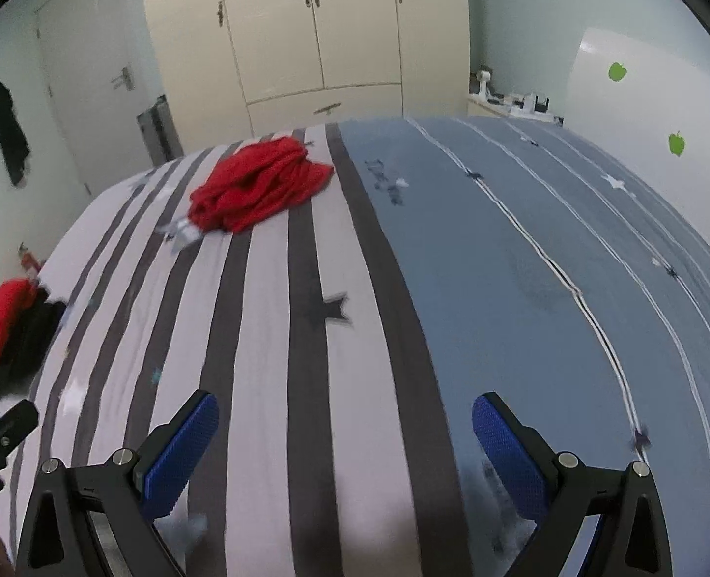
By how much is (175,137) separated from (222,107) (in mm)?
390

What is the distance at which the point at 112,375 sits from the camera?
0.308m

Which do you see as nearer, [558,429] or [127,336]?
[558,429]

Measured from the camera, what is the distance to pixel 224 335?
0.344m

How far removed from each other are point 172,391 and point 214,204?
34.2cm

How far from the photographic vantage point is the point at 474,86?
4.308 ft

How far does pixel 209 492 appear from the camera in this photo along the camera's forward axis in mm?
214

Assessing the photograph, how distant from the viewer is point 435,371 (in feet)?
0.956

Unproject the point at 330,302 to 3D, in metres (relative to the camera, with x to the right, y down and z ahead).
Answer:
(-0.030, 0.017, 0.367)

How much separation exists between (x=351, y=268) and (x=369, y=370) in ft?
0.500

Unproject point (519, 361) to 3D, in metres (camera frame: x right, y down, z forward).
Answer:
(0.178, 0.076, 0.288)

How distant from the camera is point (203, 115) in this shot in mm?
1249

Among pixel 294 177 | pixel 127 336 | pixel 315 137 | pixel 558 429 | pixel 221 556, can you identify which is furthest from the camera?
pixel 315 137

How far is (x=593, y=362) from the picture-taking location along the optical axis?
27.2 cm

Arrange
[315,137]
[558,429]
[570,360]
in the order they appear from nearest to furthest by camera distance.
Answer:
[558,429], [570,360], [315,137]

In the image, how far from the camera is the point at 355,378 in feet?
0.968

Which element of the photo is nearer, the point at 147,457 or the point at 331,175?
the point at 147,457

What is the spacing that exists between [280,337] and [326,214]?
249 mm

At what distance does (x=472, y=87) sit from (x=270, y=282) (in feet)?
5.359

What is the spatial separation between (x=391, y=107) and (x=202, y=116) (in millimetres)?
985

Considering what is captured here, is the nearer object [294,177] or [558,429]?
[558,429]

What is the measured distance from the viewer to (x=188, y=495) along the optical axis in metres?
0.211

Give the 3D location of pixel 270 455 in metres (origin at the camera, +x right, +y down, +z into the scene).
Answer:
(-0.077, 0.154, 0.243)
